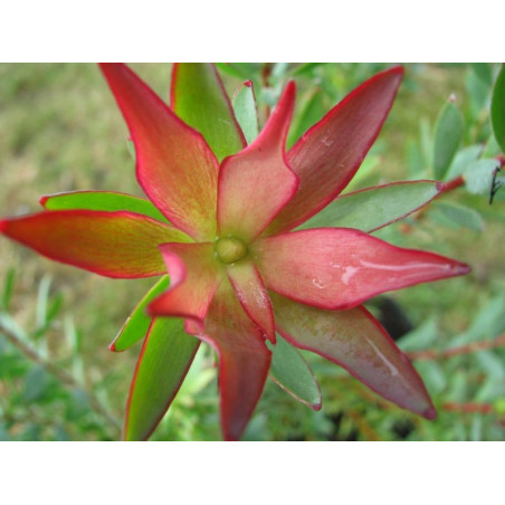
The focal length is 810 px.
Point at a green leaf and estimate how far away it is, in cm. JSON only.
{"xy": [374, 206], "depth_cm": 19.7}
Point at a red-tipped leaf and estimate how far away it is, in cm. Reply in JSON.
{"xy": [344, 266], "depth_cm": 18.5}
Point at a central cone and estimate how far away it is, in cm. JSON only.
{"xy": [230, 249], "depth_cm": 19.5}
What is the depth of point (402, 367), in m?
0.184
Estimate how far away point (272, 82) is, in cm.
26.7
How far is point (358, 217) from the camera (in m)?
0.198
